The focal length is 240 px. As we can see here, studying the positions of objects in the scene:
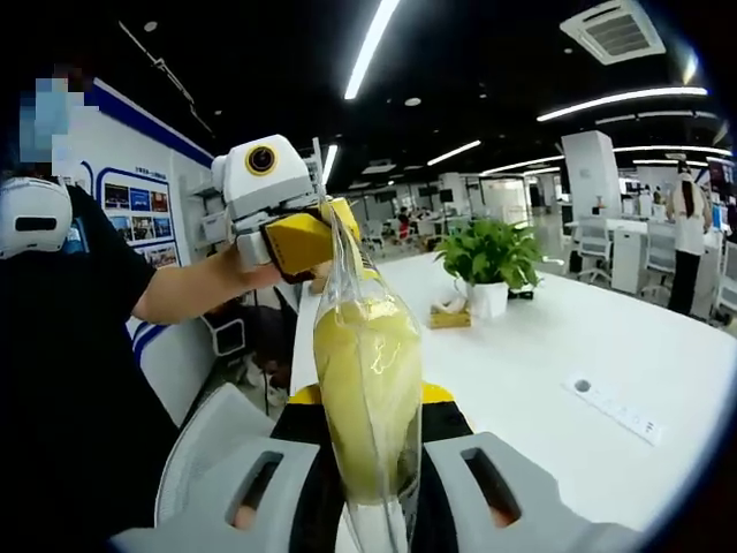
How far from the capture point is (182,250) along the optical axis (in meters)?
1.815

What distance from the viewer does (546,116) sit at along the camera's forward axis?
2636 mm

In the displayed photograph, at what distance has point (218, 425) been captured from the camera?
0.942ft

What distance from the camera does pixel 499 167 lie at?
15.489 ft

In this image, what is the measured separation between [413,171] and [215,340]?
539.2 cm

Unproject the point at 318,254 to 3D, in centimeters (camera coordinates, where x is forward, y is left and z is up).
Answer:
(10.5, 2.3, 0.8)

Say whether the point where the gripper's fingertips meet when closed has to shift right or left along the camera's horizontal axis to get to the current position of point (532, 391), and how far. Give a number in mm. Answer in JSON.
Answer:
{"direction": "right", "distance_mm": 329}

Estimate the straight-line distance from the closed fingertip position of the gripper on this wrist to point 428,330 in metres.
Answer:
0.673

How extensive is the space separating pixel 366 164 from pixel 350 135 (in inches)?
58.60

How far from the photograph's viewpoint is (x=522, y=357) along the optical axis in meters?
0.500

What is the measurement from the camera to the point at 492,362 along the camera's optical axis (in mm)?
523

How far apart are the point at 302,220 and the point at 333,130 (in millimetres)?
4085

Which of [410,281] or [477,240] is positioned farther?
[410,281]

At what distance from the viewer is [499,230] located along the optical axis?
647mm

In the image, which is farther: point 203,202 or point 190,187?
point 203,202

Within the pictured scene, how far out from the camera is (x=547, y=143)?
379.2cm

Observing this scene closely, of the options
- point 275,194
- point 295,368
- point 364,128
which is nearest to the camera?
point 275,194

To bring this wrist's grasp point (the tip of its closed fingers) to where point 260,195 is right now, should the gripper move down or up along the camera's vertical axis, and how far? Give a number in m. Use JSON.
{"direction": "up", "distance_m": 0.118}

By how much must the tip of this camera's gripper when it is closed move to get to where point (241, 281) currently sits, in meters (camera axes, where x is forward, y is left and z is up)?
(0.112, 0.153, 0.045)

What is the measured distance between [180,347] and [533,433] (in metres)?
2.266

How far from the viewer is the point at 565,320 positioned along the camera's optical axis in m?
0.575

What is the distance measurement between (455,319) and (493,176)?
5.456m

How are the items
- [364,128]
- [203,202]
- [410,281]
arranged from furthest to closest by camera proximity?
[364,128]
[203,202]
[410,281]

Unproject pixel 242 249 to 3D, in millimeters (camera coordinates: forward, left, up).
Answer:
(143, 84, 15)

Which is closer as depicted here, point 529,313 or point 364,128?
point 529,313

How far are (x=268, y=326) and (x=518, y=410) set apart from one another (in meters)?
1.159

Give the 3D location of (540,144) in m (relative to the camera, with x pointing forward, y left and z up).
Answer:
(3.920, -3.826, 2.881)
